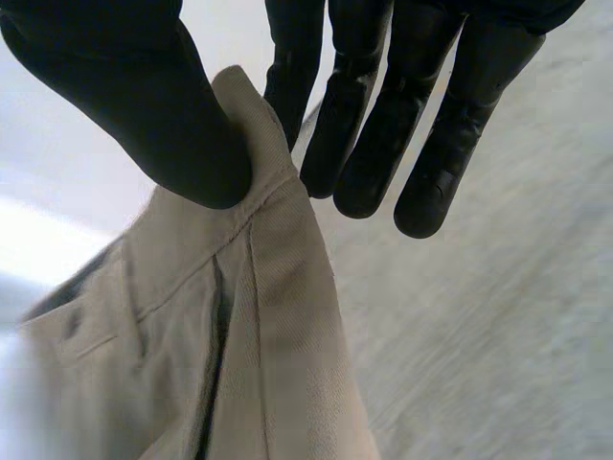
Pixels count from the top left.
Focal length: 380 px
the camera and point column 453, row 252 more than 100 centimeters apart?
no
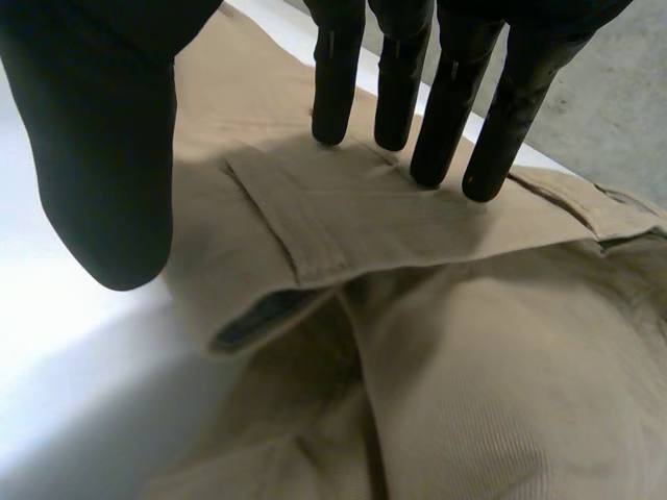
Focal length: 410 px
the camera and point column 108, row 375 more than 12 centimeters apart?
yes
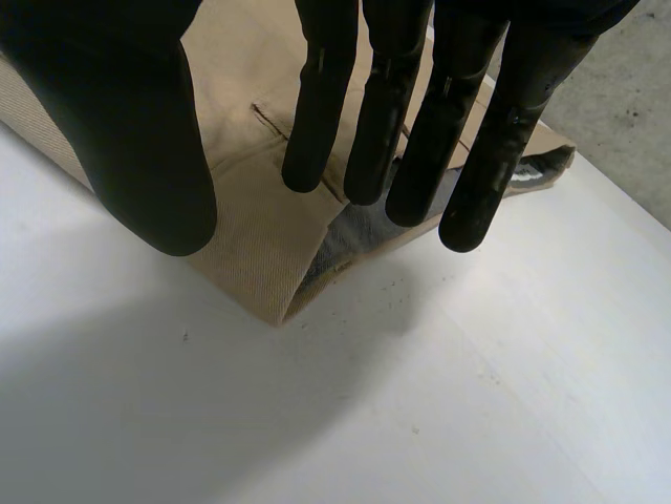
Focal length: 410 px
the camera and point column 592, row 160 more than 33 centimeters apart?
yes
